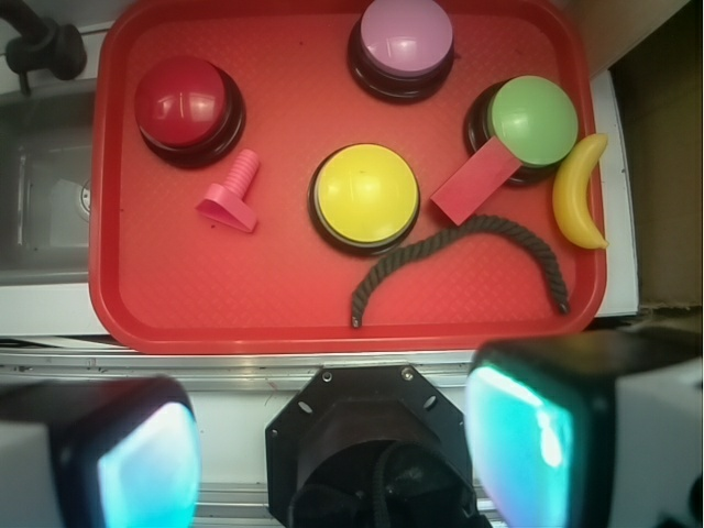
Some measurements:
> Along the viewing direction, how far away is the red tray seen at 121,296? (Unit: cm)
Roughly 29.6 centimetres
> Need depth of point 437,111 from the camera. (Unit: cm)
Roughly 30.4 centimetres
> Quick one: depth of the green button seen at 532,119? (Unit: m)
Roughly 0.269 metres
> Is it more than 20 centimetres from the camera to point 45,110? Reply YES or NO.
YES
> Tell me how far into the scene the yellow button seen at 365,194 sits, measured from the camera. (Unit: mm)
Roughly 267 millimetres
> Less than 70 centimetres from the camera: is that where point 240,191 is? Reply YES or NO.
YES
